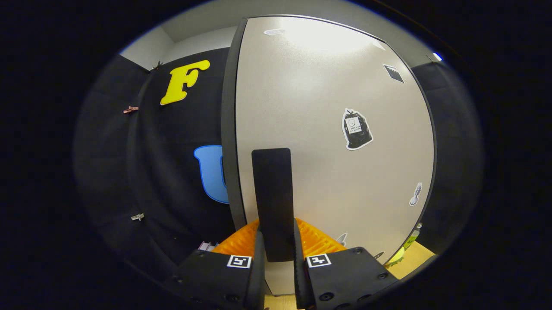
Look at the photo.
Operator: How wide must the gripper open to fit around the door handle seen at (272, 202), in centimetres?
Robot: 2.7
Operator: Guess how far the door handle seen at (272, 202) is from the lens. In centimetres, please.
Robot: 10.4
